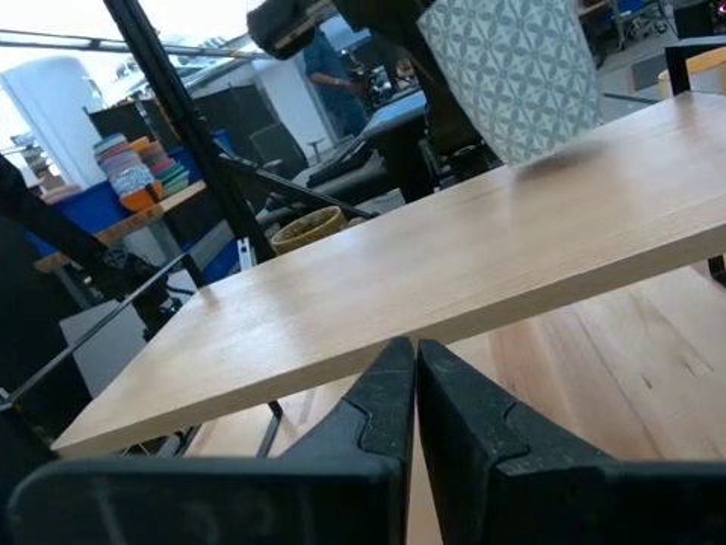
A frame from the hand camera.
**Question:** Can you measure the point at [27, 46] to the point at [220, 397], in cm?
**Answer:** 436.2

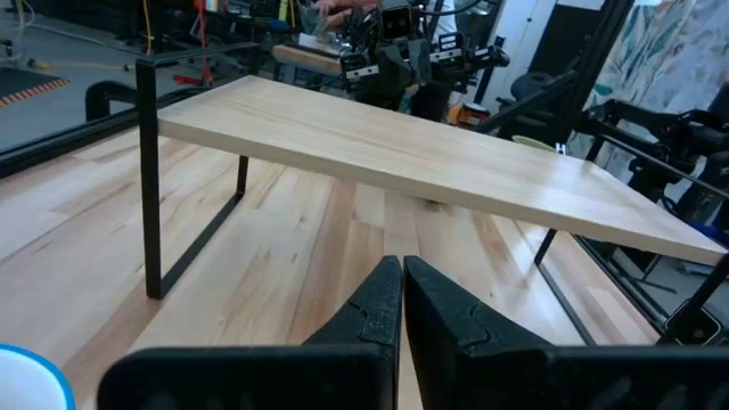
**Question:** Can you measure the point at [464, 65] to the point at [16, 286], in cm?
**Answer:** 56.1

